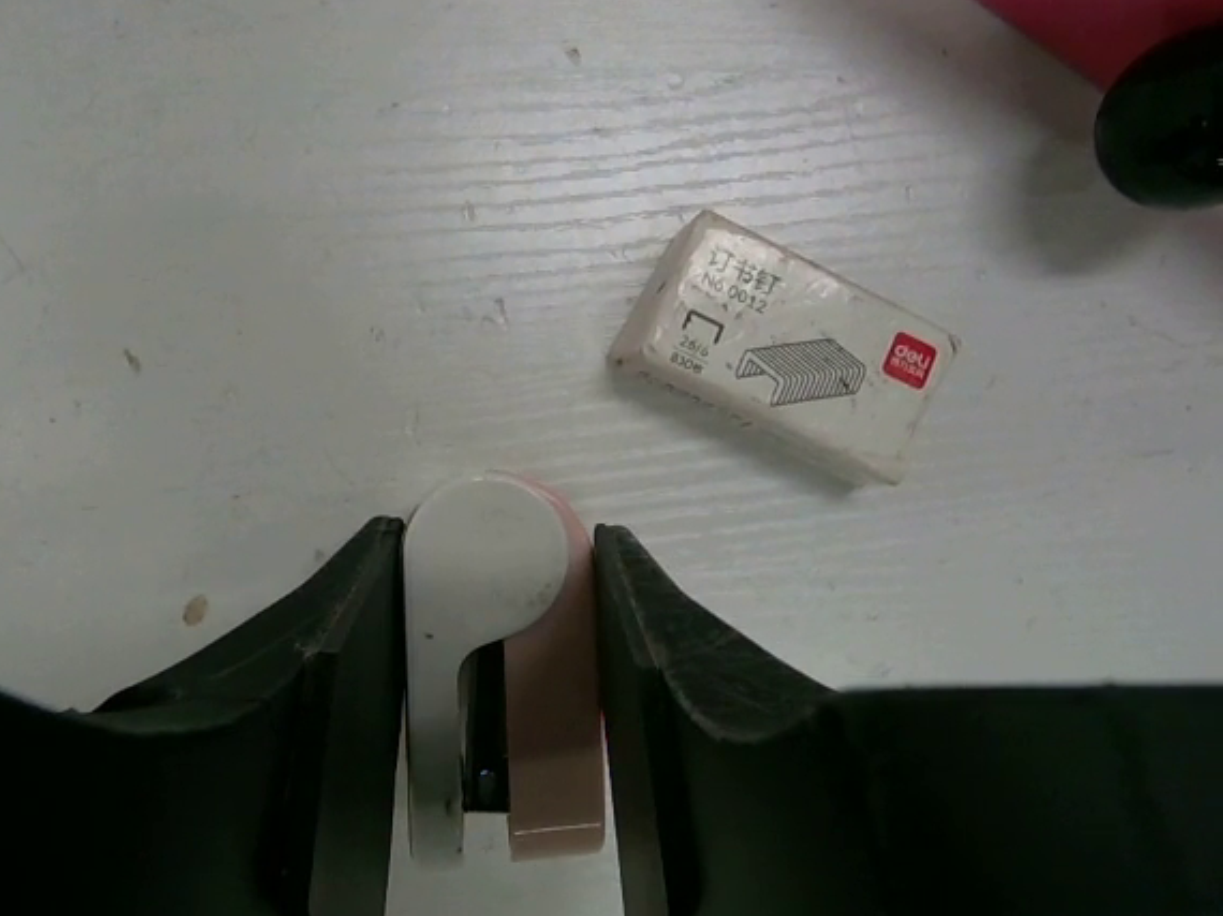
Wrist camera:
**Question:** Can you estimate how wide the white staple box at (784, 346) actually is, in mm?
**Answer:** 31 mm

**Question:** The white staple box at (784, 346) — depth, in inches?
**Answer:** 5.9 in

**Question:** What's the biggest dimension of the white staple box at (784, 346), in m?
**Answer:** 0.055 m

